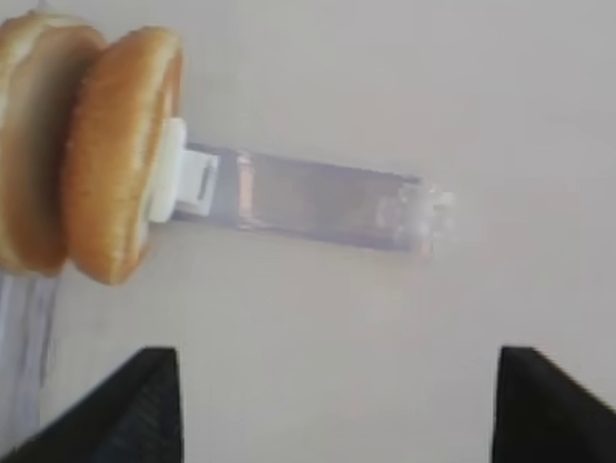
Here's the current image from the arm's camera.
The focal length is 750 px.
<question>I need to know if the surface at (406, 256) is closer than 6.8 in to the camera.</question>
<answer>No</answer>
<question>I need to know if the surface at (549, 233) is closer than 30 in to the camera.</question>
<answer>Yes</answer>
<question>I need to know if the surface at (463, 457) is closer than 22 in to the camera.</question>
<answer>Yes</answer>
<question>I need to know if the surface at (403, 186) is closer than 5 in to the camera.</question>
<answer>No</answer>
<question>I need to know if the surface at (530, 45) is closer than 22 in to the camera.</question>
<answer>Yes</answer>
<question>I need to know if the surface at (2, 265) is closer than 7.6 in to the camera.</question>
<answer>No</answer>
